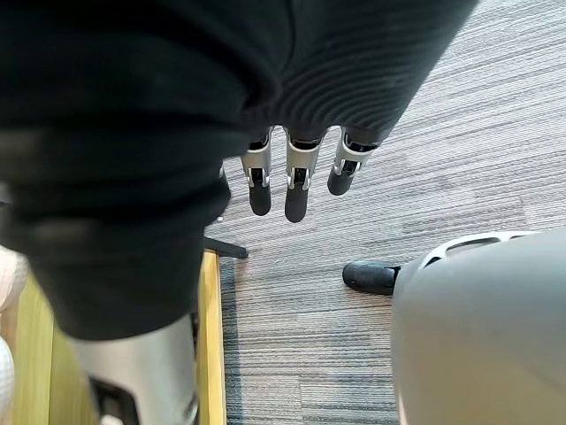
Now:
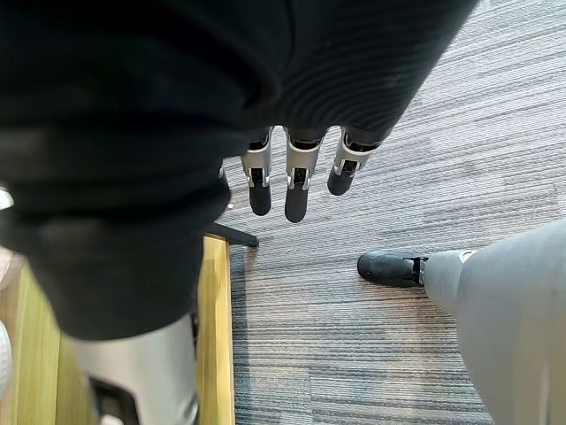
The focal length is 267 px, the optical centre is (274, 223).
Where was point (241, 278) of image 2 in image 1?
[232, 289]
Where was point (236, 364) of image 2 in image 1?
[227, 374]
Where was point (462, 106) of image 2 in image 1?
[435, 125]
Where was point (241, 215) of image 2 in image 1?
[231, 228]
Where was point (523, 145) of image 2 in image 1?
[491, 161]
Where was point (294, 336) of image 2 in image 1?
[283, 345]
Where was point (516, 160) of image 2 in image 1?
[485, 174]
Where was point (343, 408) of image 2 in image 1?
[332, 414]
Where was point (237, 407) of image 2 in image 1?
[229, 417]
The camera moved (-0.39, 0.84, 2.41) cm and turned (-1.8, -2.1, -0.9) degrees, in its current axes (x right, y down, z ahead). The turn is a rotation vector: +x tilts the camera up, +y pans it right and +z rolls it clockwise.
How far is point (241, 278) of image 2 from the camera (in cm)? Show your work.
In image 1: (232, 289)
Lens distortion: small
Without the rotation = (232, 289) rotated by (1.8, 2.1, 0.9) degrees = (241, 279)
Shift in y = 279 - 278 = 1 px, too small to triangulate
Estimated depth ~ 61.2 cm
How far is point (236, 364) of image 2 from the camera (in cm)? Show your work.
In image 1: (227, 374)
Lens distortion: small
Without the rotation = (227, 374) rotated by (1.8, 2.1, 0.9) degrees = (235, 362)
Shift in y = 362 - 364 = -2 px, too small to triangulate
Estimated depth ~ 58.3 cm
